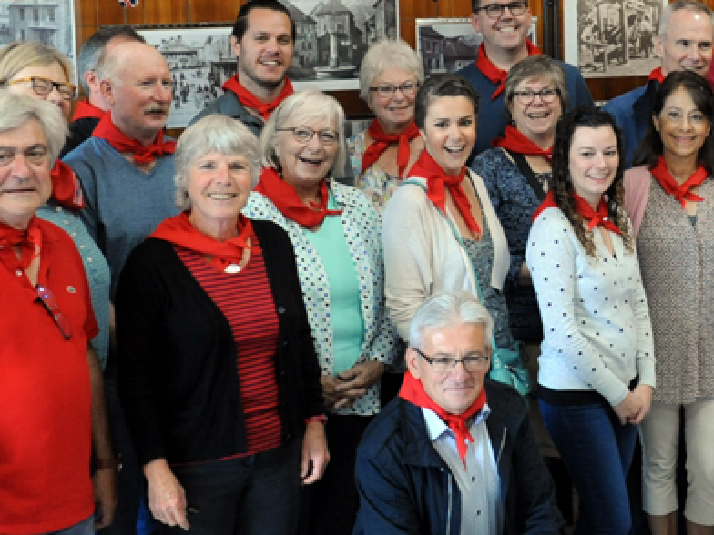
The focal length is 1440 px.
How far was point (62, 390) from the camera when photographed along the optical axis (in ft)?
10.6

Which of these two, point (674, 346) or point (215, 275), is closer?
point (215, 275)

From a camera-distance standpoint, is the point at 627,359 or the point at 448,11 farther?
the point at 448,11

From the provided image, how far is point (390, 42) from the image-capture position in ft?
15.4

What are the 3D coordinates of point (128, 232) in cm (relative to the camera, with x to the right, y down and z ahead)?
(-59, -10, 391)

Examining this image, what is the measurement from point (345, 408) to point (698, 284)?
112cm

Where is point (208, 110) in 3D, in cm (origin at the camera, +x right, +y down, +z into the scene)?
(-51, -55, 510)

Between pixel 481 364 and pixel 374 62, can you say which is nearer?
pixel 481 364

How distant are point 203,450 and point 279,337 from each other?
0.32m

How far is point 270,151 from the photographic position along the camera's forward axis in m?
4.05

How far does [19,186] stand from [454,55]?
304cm

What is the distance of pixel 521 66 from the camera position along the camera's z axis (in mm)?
4385

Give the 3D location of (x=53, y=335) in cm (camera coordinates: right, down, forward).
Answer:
(-64, 14, 323)

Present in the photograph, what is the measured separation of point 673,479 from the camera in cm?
433

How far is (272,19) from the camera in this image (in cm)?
461

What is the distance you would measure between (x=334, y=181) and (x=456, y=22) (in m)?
1.96

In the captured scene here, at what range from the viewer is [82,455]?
3320 mm

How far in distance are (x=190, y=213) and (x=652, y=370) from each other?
1.40 meters

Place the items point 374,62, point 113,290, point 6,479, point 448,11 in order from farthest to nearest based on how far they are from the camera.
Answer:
point 448,11 > point 374,62 > point 113,290 > point 6,479

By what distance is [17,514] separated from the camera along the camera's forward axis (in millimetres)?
3214

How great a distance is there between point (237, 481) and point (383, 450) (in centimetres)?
38

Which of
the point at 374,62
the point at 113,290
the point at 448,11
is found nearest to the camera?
the point at 113,290

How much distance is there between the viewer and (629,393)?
4.04 m
